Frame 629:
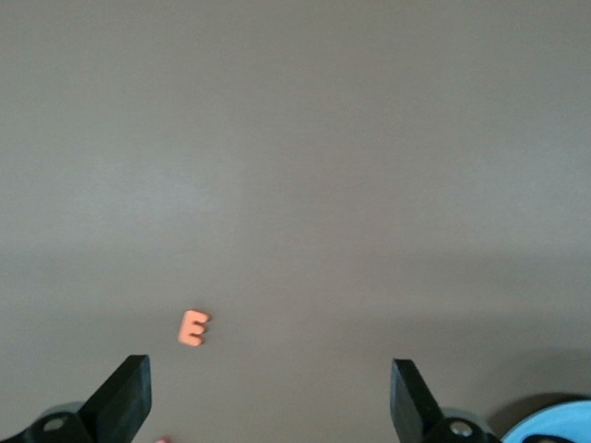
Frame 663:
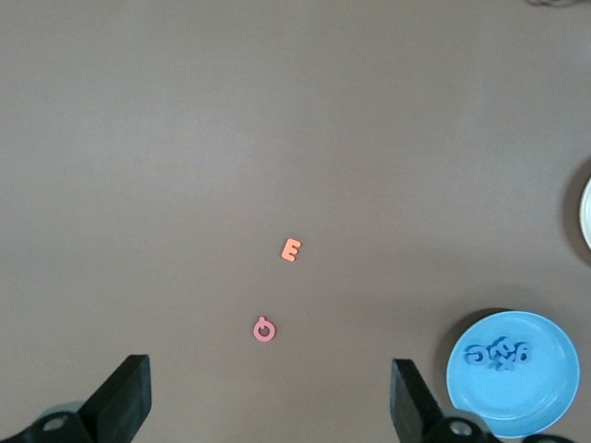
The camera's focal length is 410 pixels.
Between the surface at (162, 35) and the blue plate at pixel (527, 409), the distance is 80.0 centimetres.
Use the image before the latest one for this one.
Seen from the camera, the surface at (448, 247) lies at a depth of 37.2 centimetres.
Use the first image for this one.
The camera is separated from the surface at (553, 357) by 36.3 centimetres.
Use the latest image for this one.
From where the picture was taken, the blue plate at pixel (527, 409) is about 62.8 centimetres away.
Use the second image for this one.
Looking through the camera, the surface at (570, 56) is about 59.9 centimetres away.
